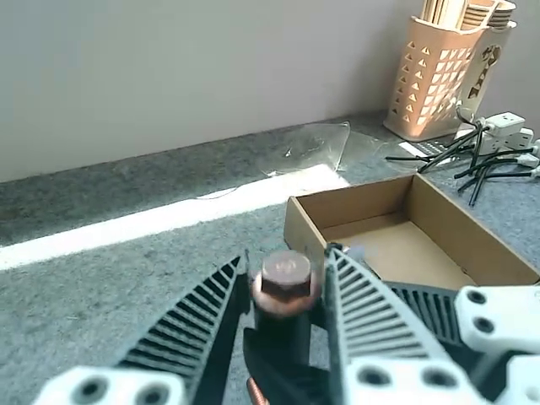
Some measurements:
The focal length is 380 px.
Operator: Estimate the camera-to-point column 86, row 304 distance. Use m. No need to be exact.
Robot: 0.30 m
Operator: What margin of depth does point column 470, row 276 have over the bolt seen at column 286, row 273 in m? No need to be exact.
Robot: 0.24 m
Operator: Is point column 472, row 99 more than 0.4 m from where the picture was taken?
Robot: yes
